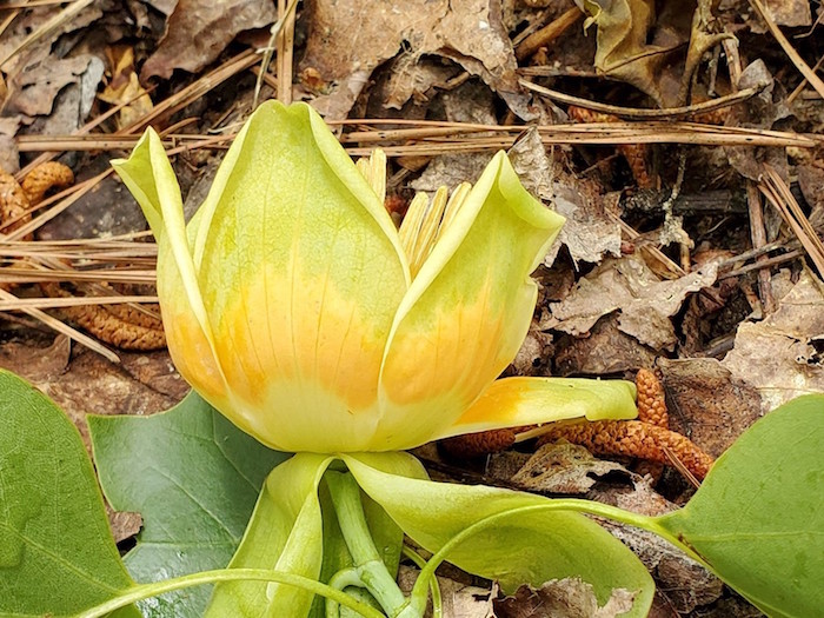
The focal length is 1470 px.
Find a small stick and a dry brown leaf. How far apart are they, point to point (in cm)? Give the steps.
Small stick: at (648, 112), depth ≈ 25.1 cm
Dry brown leaf: at (629, 300), depth ≈ 23.5 cm
Difference in the image plane ≈ 3.3 cm
Depth difference = 25.1 − 23.5 = 1.6 cm
Distance = √(difference in the image plane² + depth difference²) = √(3.3² + 1.6²) = 3.7 cm
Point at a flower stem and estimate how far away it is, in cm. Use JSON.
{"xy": [363, 543], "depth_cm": 18.6}
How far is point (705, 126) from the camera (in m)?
0.250
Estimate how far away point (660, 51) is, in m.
0.255
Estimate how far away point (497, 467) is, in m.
0.219
